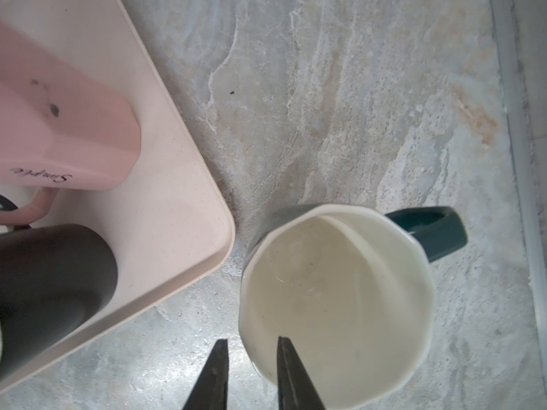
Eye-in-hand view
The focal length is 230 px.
Of the point at <116, 329> and the pink mug at pixel <35, 124>, the one in front from the camera's view is the pink mug at pixel <35, 124>.
The pink mug at pixel <35, 124> and the tray at pixel <183, 199> sit about 10.9 centimetres from each other.
The point at <191, 204> and the point at <135, 280> sit about 8.6 centimetres from each other.
From the point at <116, 329> to the point at <52, 393> it is 9.2 centimetres.
The camera's distance to the tray at pixel <183, 199> comes out to 20.3 centimetres.
